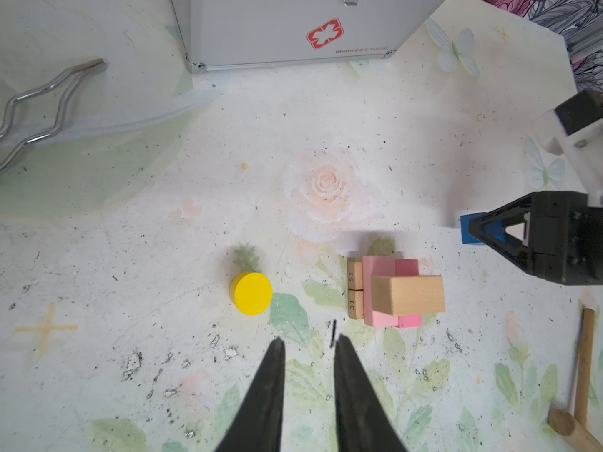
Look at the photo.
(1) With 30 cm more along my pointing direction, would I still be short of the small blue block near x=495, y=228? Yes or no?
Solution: No.
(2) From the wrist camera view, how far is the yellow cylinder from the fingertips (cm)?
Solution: 13.4 cm.
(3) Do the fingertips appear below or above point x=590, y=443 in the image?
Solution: Above.
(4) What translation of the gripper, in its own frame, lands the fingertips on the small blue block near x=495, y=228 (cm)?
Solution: Right: 19.7 cm; down: 7.3 cm; forward: 18.6 cm.
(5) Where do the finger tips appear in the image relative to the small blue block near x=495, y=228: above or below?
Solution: Below.
